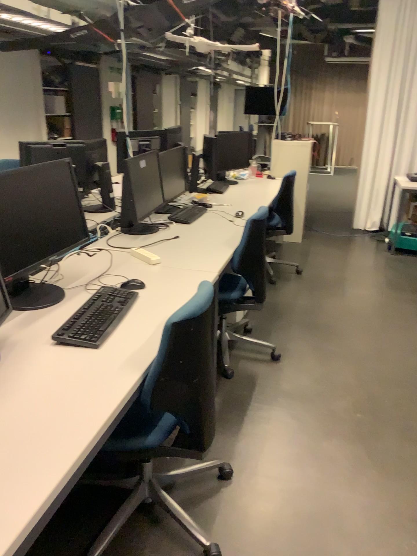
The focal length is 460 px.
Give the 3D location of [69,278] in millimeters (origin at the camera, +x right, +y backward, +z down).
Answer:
(-625, -2082, 28)

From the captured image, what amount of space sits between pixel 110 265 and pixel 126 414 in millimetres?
1003

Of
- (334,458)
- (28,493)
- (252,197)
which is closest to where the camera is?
(28,493)

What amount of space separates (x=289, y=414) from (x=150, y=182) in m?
1.67

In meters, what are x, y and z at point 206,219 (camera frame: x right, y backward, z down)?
(-0.01, -3.17, -0.36)

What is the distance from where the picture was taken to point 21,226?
5.54 feet

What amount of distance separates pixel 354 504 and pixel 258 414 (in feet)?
2.10

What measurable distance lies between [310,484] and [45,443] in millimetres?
1260

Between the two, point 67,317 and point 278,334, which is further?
point 278,334

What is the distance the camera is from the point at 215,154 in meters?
4.42

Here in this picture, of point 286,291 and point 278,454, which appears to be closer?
point 278,454

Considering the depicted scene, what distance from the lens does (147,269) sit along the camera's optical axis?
7.32 ft

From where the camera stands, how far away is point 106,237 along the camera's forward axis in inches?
108

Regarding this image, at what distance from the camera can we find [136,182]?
2.93 metres

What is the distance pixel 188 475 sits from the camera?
1919 millimetres

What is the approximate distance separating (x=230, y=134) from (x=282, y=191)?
36.3 inches

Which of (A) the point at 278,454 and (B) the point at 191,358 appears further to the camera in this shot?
(A) the point at 278,454

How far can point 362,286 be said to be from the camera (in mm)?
4016

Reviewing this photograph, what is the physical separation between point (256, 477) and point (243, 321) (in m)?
1.34

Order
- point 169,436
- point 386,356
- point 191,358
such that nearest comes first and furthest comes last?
point 191,358 → point 169,436 → point 386,356

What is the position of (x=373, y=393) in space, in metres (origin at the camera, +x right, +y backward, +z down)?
(0.92, -2.54, 0.67)

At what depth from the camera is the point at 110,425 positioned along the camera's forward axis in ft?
3.99

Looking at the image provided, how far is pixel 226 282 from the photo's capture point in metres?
2.61
